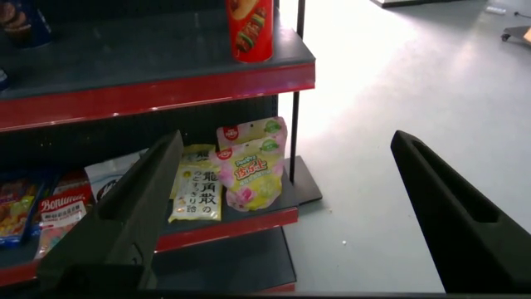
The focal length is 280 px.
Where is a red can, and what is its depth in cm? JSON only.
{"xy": [249, 29], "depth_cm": 38.2}
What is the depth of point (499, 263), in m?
0.07
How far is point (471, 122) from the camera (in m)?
1.81
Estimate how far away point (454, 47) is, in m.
2.43
